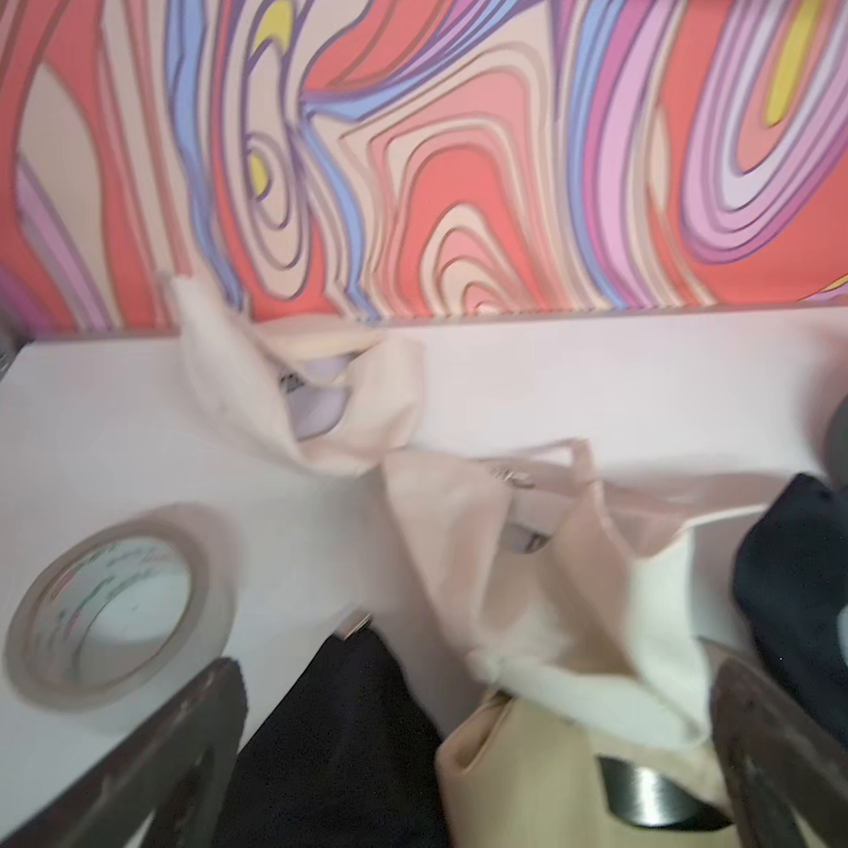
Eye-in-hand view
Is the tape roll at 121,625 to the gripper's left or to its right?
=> left
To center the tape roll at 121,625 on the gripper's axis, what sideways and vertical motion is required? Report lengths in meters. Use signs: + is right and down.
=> -0.214, 0.151
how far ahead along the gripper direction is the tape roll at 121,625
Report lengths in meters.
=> 0.143
